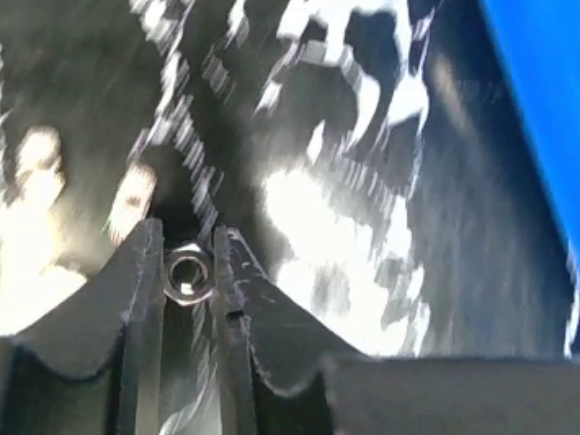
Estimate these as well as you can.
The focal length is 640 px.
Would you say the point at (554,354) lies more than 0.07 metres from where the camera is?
yep

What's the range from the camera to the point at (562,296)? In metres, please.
0.172 metres

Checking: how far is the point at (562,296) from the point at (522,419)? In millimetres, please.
148 millimetres

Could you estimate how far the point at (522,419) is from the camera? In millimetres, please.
35 millimetres

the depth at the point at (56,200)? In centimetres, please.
15.0 centimetres

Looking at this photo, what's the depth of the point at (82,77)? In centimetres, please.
14.6 centimetres

